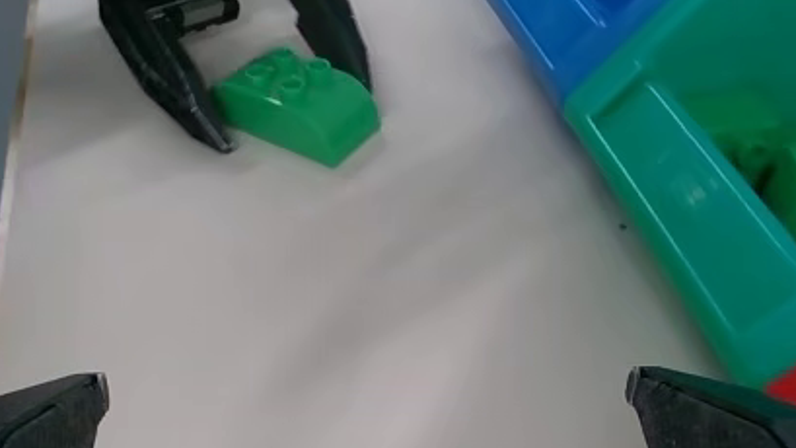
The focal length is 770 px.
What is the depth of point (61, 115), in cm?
30.0
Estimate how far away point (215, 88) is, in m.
0.287
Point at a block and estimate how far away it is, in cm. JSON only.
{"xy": [289, 100], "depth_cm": 27.6}
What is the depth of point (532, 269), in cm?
24.0
